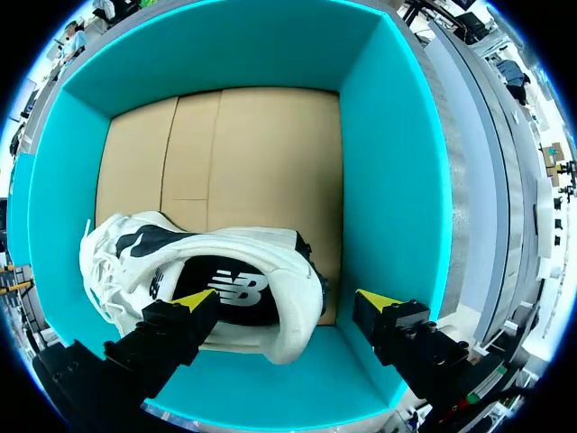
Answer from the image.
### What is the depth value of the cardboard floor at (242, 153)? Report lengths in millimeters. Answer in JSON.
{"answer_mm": 190}

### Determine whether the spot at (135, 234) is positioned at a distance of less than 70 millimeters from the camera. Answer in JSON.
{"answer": false}

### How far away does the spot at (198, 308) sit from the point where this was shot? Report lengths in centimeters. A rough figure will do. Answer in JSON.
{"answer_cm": 8}

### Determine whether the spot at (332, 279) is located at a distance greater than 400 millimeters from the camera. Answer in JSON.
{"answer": false}

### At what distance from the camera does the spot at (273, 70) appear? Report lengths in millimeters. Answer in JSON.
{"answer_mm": 160}

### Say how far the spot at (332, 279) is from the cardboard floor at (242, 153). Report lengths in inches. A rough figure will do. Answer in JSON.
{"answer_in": 7}

